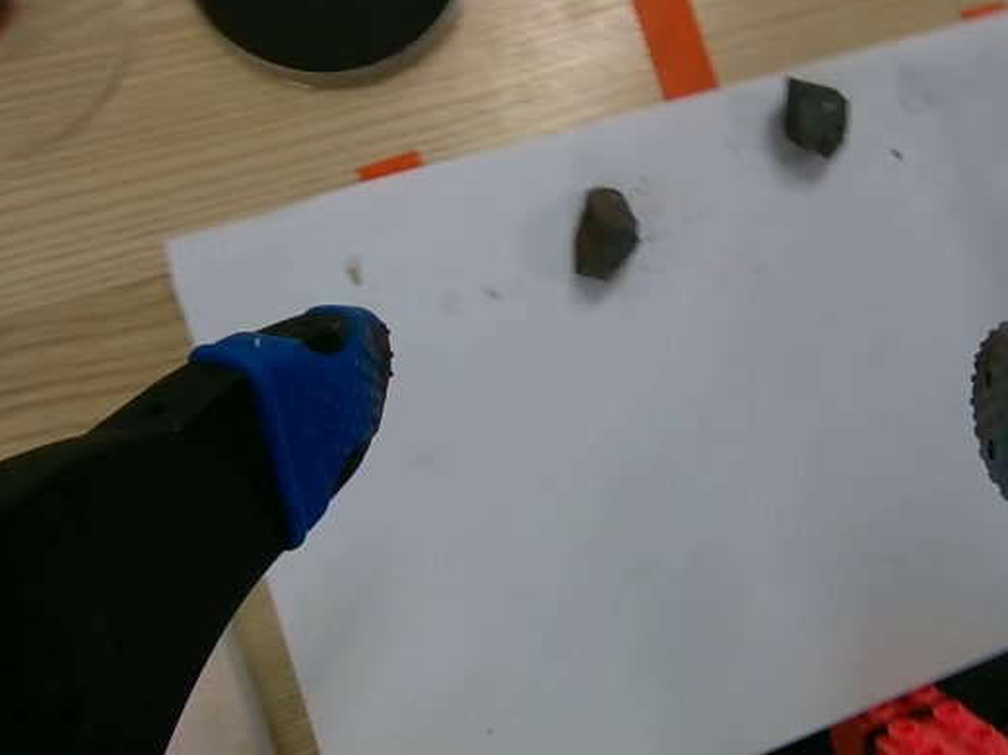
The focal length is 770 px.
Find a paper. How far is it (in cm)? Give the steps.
Location: (669, 519)
Edges: (589, 126), (778, 747)
Apparent size = sqrt((778 - 589)**2 + (747 - 126)**2) = 649 px
Physical size ~ 21.1 cm
Depth = focal length * physical size / apparent size = 770 * 21.1 / 649 = 25.0 cm
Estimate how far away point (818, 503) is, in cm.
25.3
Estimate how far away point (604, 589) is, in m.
0.24
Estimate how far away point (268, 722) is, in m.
0.22
